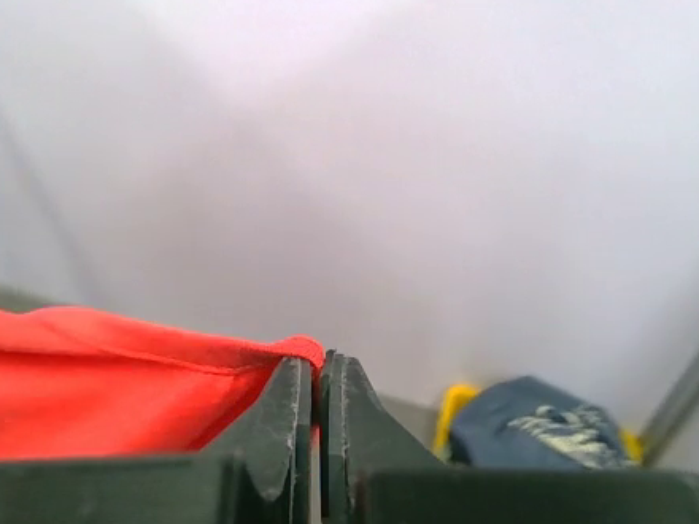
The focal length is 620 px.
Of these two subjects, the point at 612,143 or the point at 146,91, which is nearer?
the point at 612,143

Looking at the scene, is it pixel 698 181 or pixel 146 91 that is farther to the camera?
pixel 146 91

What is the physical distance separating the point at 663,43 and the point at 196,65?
44.1 cm

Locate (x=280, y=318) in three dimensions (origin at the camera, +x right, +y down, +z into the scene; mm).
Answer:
(-94, 77, 844)

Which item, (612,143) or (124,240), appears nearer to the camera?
(612,143)

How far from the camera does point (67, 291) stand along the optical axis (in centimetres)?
93.3

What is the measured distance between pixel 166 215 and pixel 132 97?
0.154 m

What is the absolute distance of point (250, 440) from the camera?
0.088m

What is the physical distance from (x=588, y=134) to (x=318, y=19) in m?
0.275

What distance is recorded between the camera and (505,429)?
70.8 cm

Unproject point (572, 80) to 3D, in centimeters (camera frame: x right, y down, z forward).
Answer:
(19.9, -16.2, 56.6)

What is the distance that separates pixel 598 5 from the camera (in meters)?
0.528

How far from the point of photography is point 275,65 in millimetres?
632

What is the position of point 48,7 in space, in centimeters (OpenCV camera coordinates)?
(-31.7, -26.8, 65.8)

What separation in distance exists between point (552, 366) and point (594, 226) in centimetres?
20.7

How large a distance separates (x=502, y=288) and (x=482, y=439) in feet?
0.567

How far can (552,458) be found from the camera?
669 millimetres

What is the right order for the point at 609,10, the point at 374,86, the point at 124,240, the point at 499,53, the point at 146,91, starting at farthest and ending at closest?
the point at 124,240 → the point at 146,91 → the point at 374,86 → the point at 499,53 → the point at 609,10

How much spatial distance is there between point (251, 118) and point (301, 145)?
6.0 centimetres

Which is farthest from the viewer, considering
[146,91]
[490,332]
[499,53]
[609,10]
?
[490,332]

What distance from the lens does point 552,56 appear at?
559mm

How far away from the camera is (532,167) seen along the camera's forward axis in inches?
24.50

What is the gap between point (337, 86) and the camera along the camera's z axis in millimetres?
628
